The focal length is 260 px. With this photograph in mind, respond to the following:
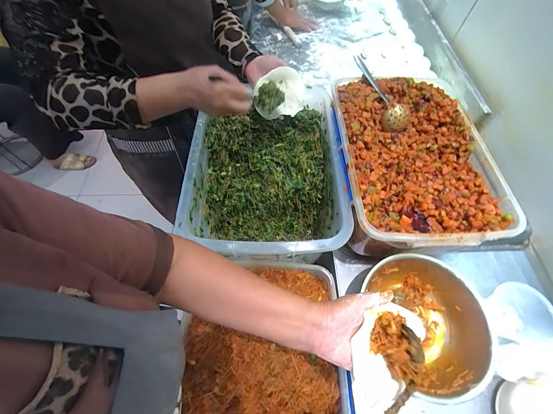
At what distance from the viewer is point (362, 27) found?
1.07 meters

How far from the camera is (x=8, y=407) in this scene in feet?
0.48

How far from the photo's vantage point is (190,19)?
62.1 centimetres

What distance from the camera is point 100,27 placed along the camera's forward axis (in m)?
0.46

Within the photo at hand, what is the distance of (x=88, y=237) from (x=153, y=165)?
0.57 metres

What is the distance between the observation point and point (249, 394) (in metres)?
0.42

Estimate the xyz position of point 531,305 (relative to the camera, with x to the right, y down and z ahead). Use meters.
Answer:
(0.498, 0.194, 0.500)

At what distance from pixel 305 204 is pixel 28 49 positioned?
0.58m

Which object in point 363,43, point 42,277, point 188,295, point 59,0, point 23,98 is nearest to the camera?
point 42,277

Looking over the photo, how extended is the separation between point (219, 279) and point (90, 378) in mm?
156

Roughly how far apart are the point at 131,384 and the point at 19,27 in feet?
1.76

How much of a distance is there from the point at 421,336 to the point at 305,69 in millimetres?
932

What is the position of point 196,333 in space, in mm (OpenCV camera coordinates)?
(-147, 234, 472)

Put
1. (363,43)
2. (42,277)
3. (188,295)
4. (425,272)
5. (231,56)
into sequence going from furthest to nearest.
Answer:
1. (363,43)
2. (231,56)
3. (425,272)
4. (188,295)
5. (42,277)

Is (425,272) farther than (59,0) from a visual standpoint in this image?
Yes

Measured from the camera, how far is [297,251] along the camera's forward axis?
0.44 metres

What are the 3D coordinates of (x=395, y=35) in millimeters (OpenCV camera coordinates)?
(478, -692, 1029)

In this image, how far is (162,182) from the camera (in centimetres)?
78.6

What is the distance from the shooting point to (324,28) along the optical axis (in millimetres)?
1087

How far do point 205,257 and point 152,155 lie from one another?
47.9 cm

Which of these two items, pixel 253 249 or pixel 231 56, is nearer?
pixel 253 249

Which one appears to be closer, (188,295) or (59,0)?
(188,295)

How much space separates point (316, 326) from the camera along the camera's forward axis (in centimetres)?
30.4
